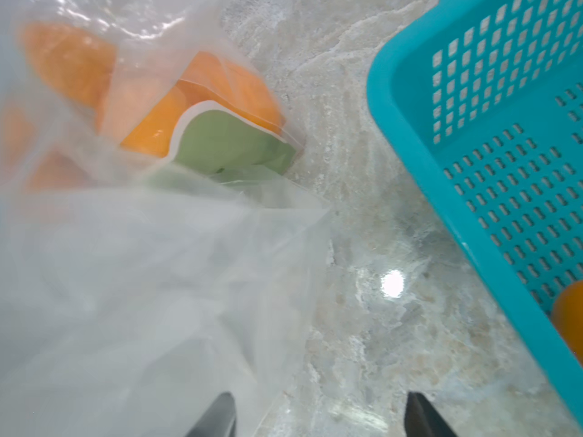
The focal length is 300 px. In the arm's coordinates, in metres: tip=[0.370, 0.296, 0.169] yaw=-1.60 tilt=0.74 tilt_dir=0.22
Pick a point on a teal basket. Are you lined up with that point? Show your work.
Teal basket: at (545, 93)
Spot straight below the gripper: (370, 354)
Error right in the image ≈ 0.149 m
Error up in the image ≈ 0.193 m
Image right, in the arm's axes = (cos(yaw), sin(yaw)) = (cos(-1.60), sin(-1.60)) = (-0.029, -1.000)
Image up, in the arm's axes = (-sin(yaw), cos(yaw)) = (1.000, -0.029)
Move = error right × image right + error up × image up = 0.149 × (-0.029, -1.000) + 0.193 × (1.000, -0.029) = (0.189, -0.155) m
Goal = tip + move = (0.370, 0.296) + (0.189, -0.155) = (0.559, 0.141) m
Length of the move = √(0.189² + (-0.155)²) = 0.244 m
Lined up (within 0.02 m)? 0.244 ≥ 0.02, so no
